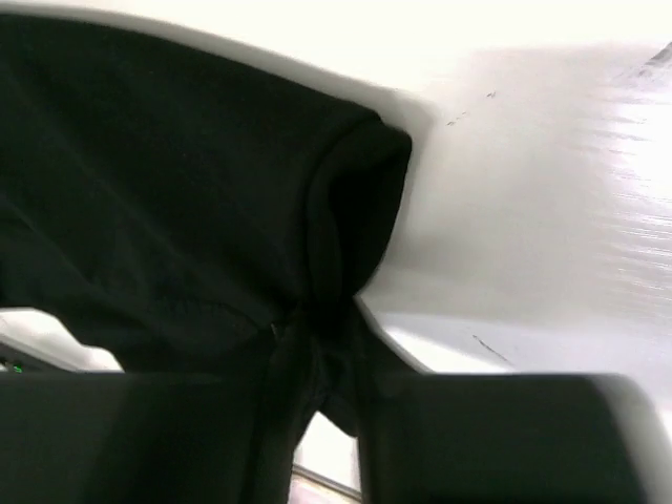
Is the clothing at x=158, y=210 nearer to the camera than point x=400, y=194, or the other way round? Point x=400, y=194 is nearer.
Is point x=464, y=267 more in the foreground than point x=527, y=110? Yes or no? No.
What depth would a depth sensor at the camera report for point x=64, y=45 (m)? Around 0.118 meters.
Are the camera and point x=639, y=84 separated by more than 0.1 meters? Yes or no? No.
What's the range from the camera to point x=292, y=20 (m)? About 0.085 meters.
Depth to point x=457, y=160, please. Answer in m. Depth: 0.093 meters.
